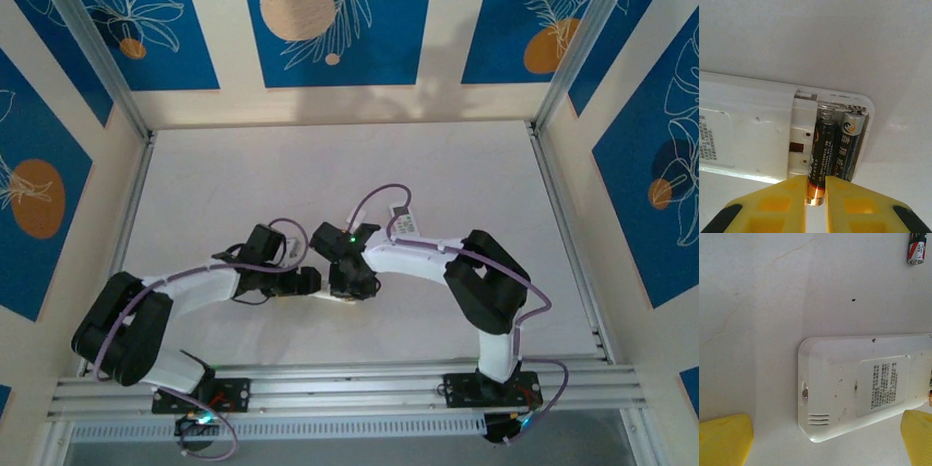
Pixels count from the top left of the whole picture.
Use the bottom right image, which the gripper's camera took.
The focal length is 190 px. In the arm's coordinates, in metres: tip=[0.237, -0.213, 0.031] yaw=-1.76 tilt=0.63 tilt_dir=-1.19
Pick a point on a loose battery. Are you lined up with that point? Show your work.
Loose battery: at (916, 247)
Going straight down, the gripper lands at: (824, 420)
Offset right in the picture ≈ 0.075 m
Offset up in the picture ≈ 0.096 m
Picture right, in the arm's axes = (cos(yaw), sin(yaw)) = (cos(-1.76), sin(-1.76)) = (-0.188, -0.982)
Picture up, in the arm's axes = (-sin(yaw), cos(yaw)) = (0.982, -0.188)
Move = offset right × picture right + offset up × picture up = 0.075 × (-0.188, -0.982) + 0.096 × (0.982, -0.188) = (0.080, -0.092) m
Goal = tip + move = (0.237, -0.213) + (0.080, -0.092) = (0.317, -0.305) m
Length of the move = √(0.080² + (-0.092)²) = 0.122 m
Lined up (within 0.02 m)? 0.122 ≥ 0.02, so no
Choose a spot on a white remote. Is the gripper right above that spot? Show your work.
White remote: at (860, 383)
Going straight down, the gripper lands at: (824, 420)
Offset right in the picture ≈ 0.021 m
Offset up in the picture ≈ 0.015 m
Picture right, in the arm's axes = (cos(yaw), sin(yaw)) = (cos(-1.76), sin(-1.76)) = (-0.188, -0.982)
Picture up, in the arm's axes = (-sin(yaw), cos(yaw)) = (0.982, -0.188)
Move = offset right × picture right + offset up × picture up = 0.021 × (-0.188, -0.982) + 0.015 × (0.982, -0.188) = (0.011, -0.023) m
Goal = tip + move = (0.237, -0.213) + (0.011, -0.023) = (0.248, -0.236) m
Length of the move = √(0.011² + (-0.023)²) = 0.025 m
Lined up (within 0.02 m)? 0.025 ≥ 0.02, so no
